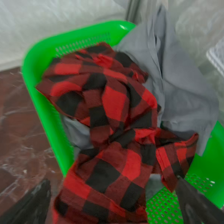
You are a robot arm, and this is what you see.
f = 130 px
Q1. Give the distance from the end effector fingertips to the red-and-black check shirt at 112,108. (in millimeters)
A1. 116

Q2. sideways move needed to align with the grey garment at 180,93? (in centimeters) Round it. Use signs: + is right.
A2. 14

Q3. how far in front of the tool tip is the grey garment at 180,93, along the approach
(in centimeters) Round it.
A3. 18

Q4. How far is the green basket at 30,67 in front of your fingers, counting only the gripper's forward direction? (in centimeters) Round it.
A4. 17

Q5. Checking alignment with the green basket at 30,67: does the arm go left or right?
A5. left

